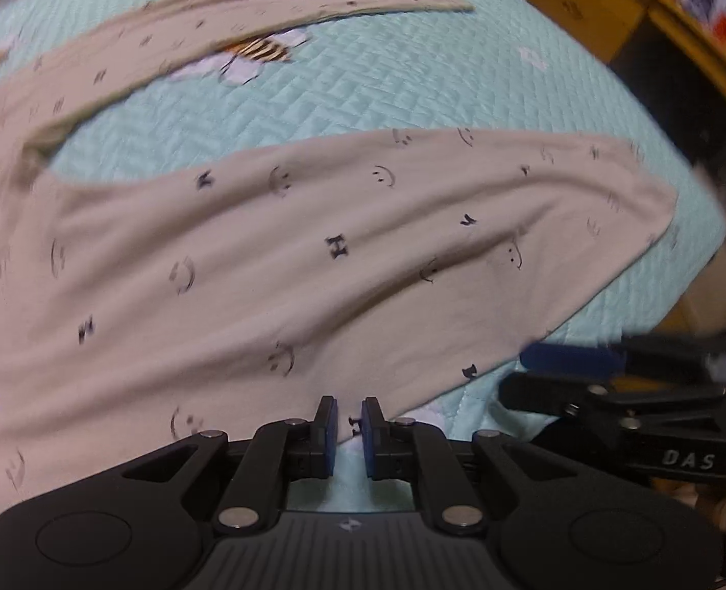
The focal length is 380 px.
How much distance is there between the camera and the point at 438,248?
0.187m

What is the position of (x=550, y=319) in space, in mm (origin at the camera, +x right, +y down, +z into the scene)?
(102, 12, 189)

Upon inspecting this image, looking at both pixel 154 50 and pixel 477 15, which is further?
pixel 477 15

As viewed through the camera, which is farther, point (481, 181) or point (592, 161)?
point (592, 161)

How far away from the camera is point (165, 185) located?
16.7 cm

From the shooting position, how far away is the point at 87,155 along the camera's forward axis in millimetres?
177

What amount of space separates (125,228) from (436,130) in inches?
7.68

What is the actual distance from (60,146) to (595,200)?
0.375 meters

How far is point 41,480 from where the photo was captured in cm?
10.0

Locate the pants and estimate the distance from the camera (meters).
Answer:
(273,253), 0.166 meters

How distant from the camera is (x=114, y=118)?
0.194 metres

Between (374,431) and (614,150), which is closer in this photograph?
(374,431)

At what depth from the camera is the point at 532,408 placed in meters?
0.133

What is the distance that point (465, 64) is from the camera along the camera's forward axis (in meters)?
0.298

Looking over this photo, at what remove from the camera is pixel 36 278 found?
0.134 meters

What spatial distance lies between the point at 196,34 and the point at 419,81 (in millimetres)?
195

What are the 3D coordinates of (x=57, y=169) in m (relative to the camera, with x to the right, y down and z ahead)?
(-0.186, -0.081, 0.169)

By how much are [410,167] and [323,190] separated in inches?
2.12

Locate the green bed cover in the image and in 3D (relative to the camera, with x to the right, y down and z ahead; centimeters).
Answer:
(334, 96), at (-1.8, -13.6, 23.4)
